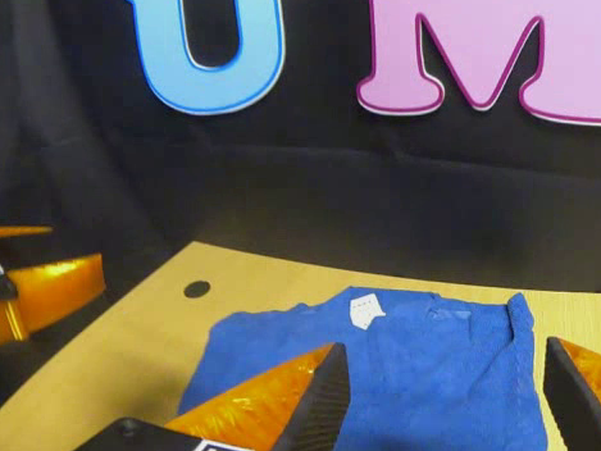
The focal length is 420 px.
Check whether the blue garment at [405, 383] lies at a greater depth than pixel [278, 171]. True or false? False
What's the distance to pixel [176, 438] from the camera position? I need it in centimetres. 8.8 cm
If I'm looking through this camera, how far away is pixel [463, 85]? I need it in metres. 0.427 m
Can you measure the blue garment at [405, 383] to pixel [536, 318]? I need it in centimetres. 22.5 cm
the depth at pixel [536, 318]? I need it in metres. 0.503 m
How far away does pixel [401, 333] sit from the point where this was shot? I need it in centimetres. 54.5 cm
